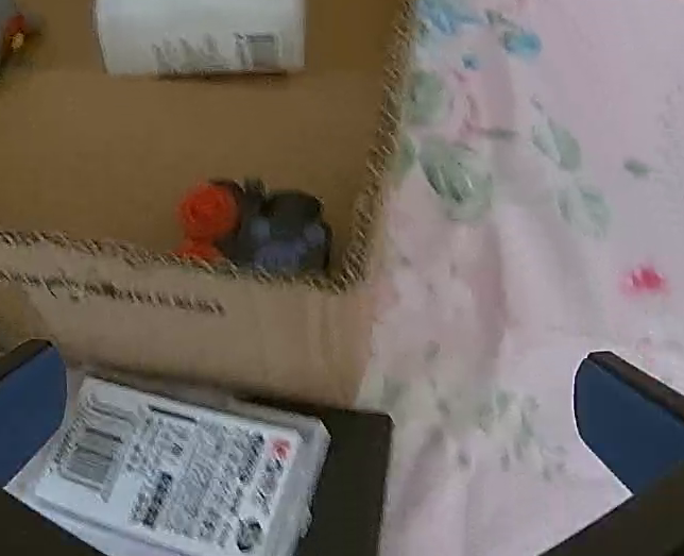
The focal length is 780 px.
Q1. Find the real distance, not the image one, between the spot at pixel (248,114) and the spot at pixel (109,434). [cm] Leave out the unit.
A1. 13.9

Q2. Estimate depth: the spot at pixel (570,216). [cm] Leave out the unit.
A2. 30.5

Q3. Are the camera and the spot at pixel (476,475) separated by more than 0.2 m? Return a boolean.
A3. true

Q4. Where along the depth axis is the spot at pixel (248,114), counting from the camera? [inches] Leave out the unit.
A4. 12.2

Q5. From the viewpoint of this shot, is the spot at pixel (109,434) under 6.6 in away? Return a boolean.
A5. false

